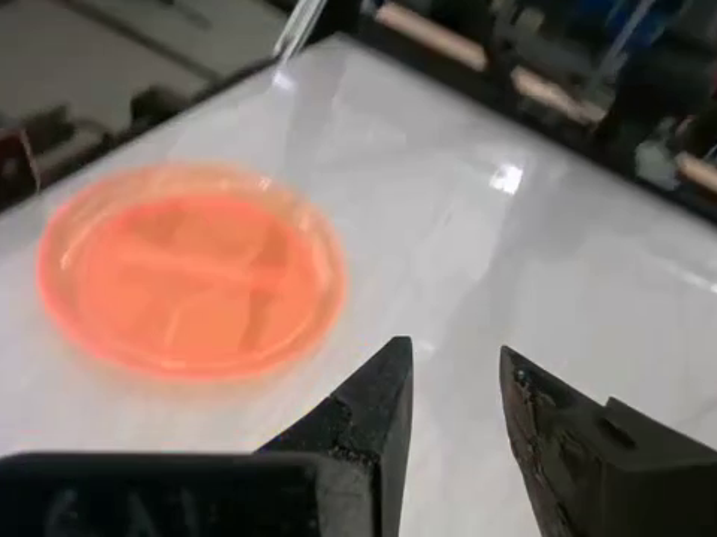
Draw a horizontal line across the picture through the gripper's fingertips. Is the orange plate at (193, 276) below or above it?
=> The orange plate at (193, 276) appears above the gripper's fingertips in the picture.
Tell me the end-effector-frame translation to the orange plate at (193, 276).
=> It's 0.128 metres left, 0.042 metres down and 0.152 metres forward.
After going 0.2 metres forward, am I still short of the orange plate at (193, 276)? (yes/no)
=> no
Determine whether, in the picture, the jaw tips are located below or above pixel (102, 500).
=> In the picture, the jaw tips are above pixel (102, 500).
